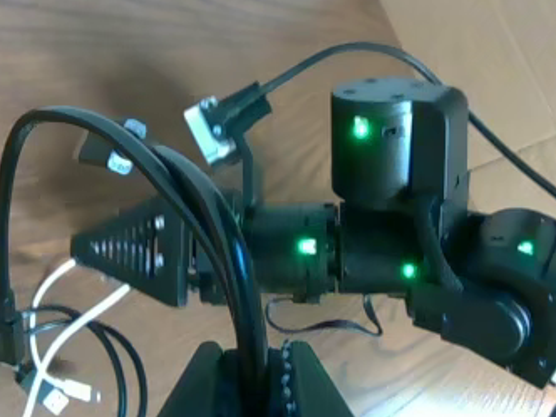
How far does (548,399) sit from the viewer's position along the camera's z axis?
877 mm

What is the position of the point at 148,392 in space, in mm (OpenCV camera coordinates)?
(-100, 141, 420)

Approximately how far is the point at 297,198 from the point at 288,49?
0.21 m

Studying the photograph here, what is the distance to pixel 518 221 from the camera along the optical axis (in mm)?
301

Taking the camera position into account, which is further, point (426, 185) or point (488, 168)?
point (488, 168)

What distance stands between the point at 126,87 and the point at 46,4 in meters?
0.10

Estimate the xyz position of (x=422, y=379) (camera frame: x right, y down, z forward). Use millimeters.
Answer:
(172, 203, 667)

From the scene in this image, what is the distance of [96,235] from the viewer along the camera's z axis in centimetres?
30.7

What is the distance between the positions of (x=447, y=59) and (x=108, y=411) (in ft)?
2.47

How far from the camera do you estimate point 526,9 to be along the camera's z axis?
2.652 ft

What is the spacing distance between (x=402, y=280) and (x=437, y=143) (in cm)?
7.9

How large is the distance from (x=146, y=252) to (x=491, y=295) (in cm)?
17.5

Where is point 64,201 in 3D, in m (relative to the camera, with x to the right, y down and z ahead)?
(-0.167, -0.005, 0.419)

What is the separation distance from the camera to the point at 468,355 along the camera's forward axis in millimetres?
758

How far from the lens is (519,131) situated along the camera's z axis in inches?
33.66

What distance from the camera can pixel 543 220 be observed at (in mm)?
303

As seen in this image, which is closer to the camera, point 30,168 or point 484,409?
point 30,168

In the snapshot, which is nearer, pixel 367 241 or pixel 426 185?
pixel 426 185

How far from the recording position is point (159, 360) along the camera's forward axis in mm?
436

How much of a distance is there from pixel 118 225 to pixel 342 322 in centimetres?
35.6

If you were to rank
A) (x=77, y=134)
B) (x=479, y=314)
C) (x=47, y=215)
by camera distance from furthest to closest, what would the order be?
(x=77, y=134), (x=47, y=215), (x=479, y=314)

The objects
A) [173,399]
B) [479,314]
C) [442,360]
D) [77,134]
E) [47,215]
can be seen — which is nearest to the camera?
[173,399]

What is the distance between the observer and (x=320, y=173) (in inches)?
25.89
